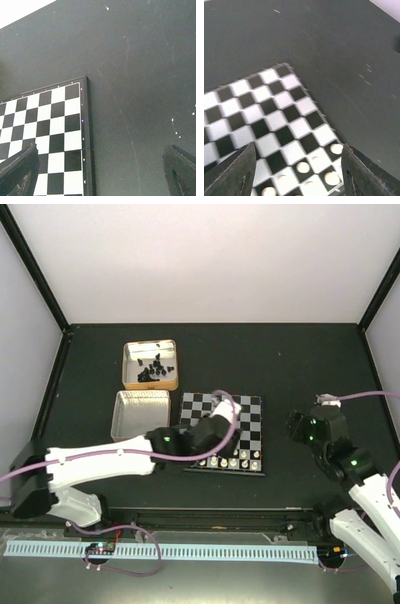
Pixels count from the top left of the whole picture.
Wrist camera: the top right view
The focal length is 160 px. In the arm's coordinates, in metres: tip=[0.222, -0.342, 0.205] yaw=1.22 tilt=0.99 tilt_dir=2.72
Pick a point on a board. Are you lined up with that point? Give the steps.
Board: pixel (268, 110)
Spot straight below the gripper: (287, 179)
Gap right in the image ≈ -0.040 m
Gap up in the image ≈ 0.113 m
Image right, in the arm's axes = (cos(yaw), sin(yaw)) = (cos(1.22), sin(1.22)) = (0.344, 0.939)
Image up, in the arm's axes = (-sin(yaw), cos(yaw)) = (-0.939, 0.344)
Move = gap right × image right + gap up × image up = -0.040 × (0.344, 0.939) + 0.113 × (-0.939, 0.344) = (-0.120, 0.001) m
New position = tip + move = (0.222, -0.342) + (-0.120, 0.001) = (0.102, -0.341) m
Length of the move = √((-0.120)² + 0.001²) = 0.120 m
Lined up (within 0.02 m)? 0.120 ≥ 0.02, so no
